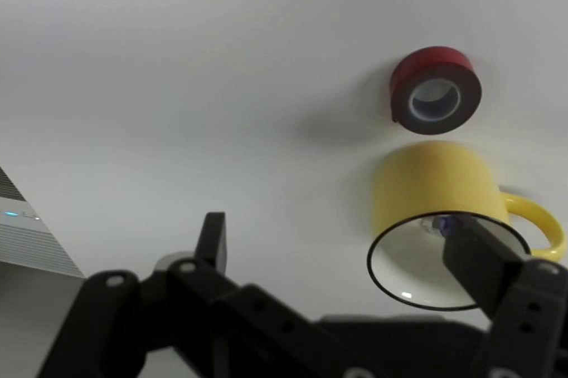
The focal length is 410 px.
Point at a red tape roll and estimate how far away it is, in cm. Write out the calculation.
Pixel: (436, 87)
Edges: (433, 46), (438, 134)
Span in the image = √((438 − 433)² + (134 − 46)²) = 88 px
Actual span ≈ 5.6 cm
Distance = focal length × actual span ÷ span in the image = 410 × 5.6 ÷ 88 = 26.1 cm
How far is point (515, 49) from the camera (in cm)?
25.3
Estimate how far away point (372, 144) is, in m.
0.316
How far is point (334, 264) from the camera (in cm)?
41.4
